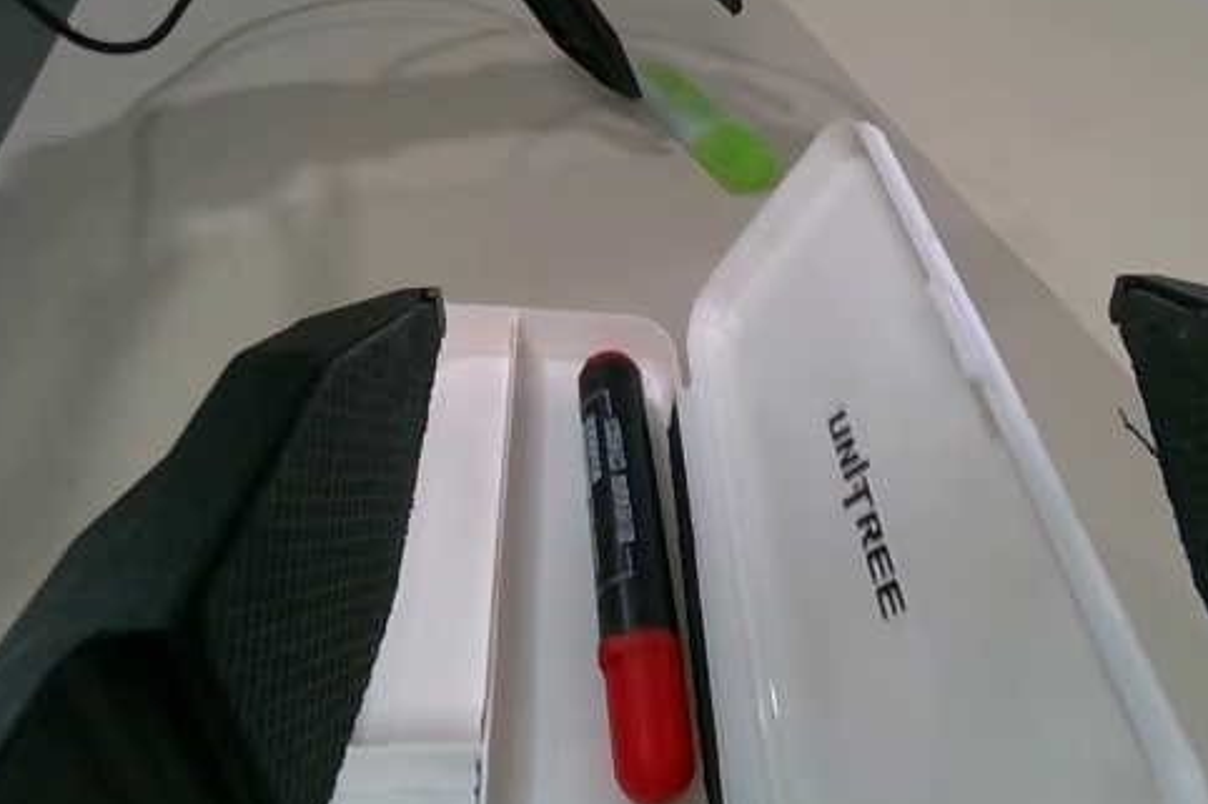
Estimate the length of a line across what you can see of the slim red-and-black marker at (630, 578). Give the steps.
True size: about 1.7 cm
Opposite edges: (597, 583), (669, 574)
Size in pixels = sqrt((669 - 597)^2 + (583 - 574)^2) = 73 px
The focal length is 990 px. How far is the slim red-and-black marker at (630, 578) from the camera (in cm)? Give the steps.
Distance = focal length * true size / size in pixels = 990 * 1.7 / 73 = 23.1 cm
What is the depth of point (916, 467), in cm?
20.3
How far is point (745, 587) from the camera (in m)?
0.236
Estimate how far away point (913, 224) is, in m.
0.220
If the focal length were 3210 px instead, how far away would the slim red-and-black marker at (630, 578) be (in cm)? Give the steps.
Distance = focal length * true size / size in pixels = 3210 * 1.7 / 73 = 74.8 cm
